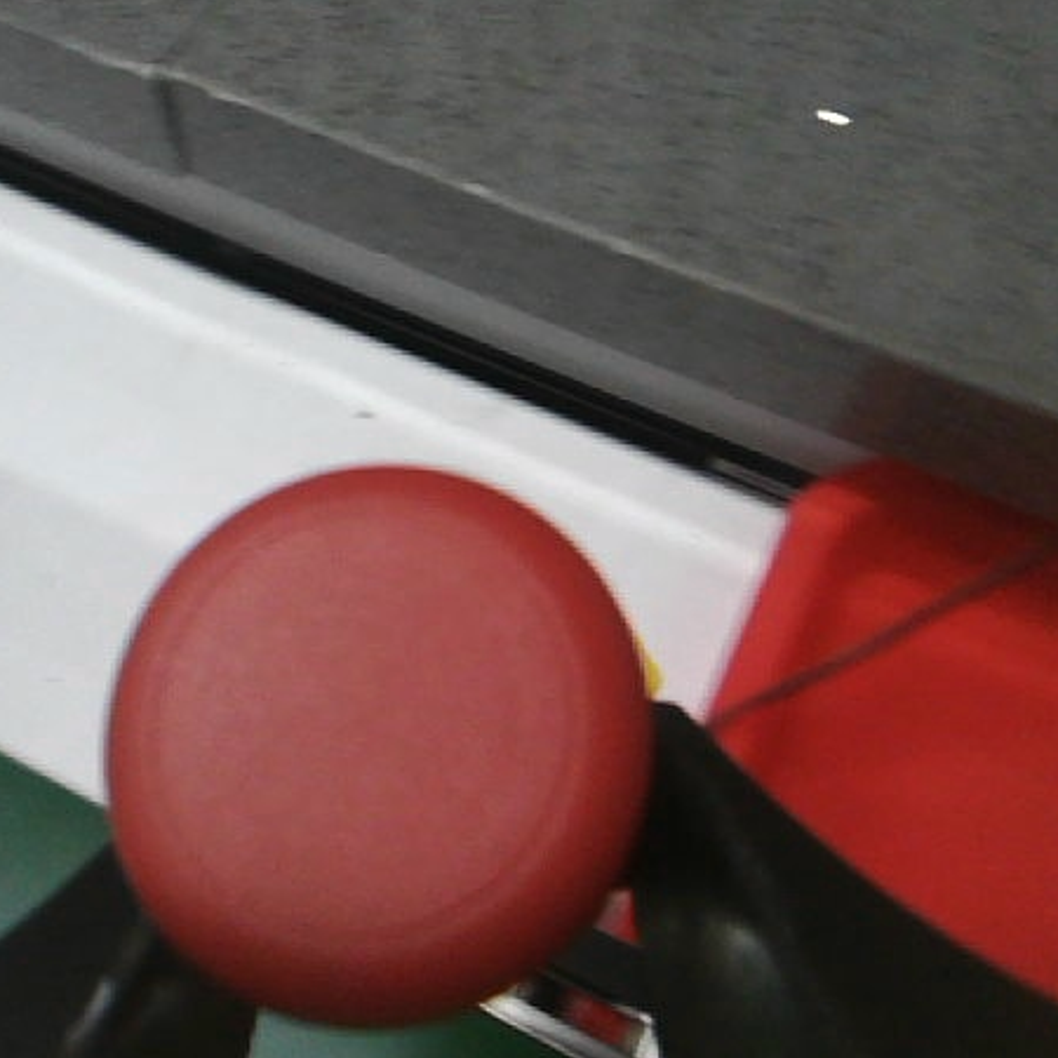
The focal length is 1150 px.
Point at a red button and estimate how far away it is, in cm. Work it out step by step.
Position in the image: (382, 730)
Edge pixels: (378, 469), (378, 1023)
Apparent size = 1023 - 469 = 554 px
Real size: about 3.8 cm
Distance from the camera = focal length * real size / apparent size = 1150 * 3.8 / 554 = 7.9 cm
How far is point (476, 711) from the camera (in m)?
0.08
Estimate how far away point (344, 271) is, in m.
0.37
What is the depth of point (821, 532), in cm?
30.9
